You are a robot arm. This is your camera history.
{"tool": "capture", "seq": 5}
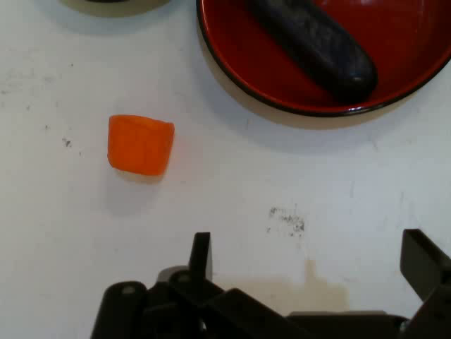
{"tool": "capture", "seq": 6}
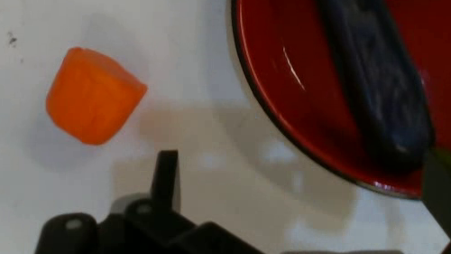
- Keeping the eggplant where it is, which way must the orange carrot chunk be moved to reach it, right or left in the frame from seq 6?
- Right.
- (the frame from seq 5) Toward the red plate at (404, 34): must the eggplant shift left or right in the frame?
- Right.
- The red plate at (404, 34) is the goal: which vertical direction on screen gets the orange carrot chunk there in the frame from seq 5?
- Up.
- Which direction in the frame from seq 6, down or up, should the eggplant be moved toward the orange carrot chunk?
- Down.
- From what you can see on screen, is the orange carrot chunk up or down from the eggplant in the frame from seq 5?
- Down.
